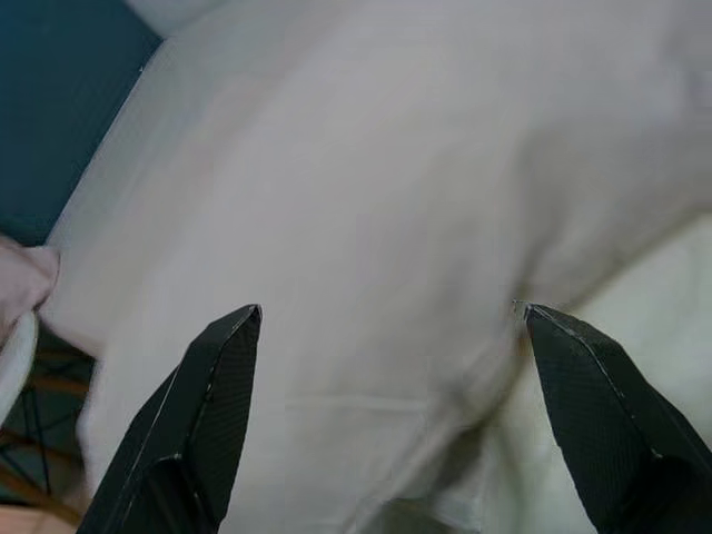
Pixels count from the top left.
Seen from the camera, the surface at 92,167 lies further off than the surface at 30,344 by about 15.3 centimeters.
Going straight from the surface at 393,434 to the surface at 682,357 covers 12.9 centimeters.
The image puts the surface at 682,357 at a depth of 18.8 centimeters.
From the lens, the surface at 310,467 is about 22.1 centimeters away.
